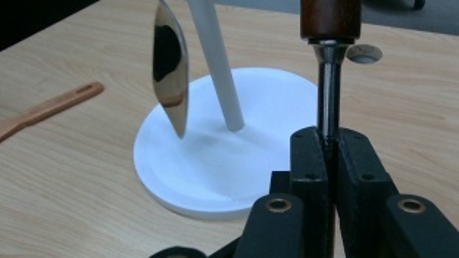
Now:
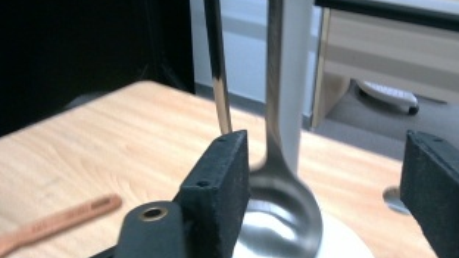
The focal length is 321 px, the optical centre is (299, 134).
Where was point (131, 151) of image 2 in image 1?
[109, 49]
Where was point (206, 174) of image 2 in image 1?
on the gripper
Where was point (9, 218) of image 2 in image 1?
[11, 109]
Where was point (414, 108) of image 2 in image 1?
[419, 1]
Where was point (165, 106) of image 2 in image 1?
[139, 10]
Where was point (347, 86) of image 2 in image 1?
out of view
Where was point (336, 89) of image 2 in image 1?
out of view
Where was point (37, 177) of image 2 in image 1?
[29, 79]
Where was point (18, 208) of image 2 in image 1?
[17, 102]
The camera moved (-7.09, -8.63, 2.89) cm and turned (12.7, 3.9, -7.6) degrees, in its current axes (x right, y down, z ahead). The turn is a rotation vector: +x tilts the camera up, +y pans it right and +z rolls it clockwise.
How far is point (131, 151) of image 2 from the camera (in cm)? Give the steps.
In image 1: (109, 49)
Lens distortion: small
With the camera's turn undone = (109, 49) rotated by (-12.7, -3.9, 7.6) degrees = (96, 94)
Shift in y = 94 - 151 = -57 px
Pixels from centre = 94 - 134 = -40 px
Depth = (focal length × move down - pixels from centre × move ahead) / shift = (321 × (-8.63) - (-40) × 2.89) / (-57) = (-2770.23 - (-115.6)) / (-57) = -2654.63 / (-57) = 46.6 cm
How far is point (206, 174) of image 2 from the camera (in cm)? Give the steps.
In image 1: it moves with the camera, so can't triangulate
Depth by eye ≈ 7.7 cm
